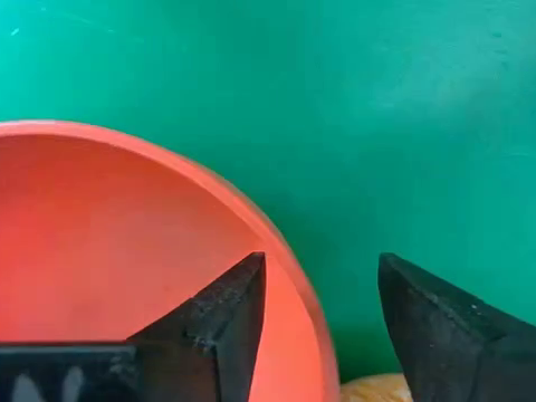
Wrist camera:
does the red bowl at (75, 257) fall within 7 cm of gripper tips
no
